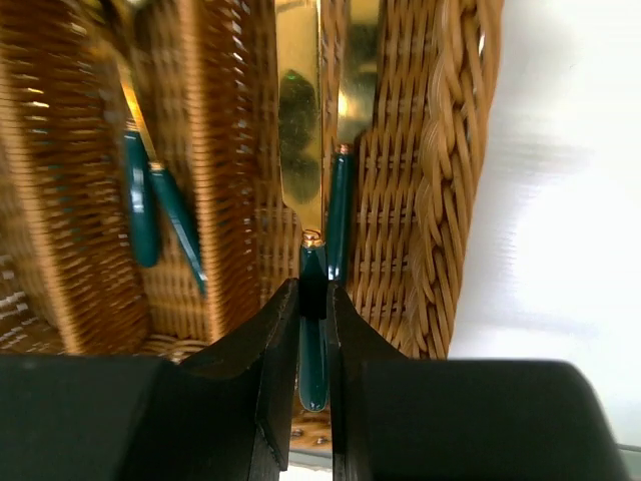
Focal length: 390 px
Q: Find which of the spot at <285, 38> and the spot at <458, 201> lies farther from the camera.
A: the spot at <458, 201>
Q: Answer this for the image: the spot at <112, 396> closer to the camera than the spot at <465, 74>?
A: yes
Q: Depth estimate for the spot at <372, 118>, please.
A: 182 millimeters
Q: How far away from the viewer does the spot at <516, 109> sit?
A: 182 millimeters
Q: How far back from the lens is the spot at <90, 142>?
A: 204 millimeters
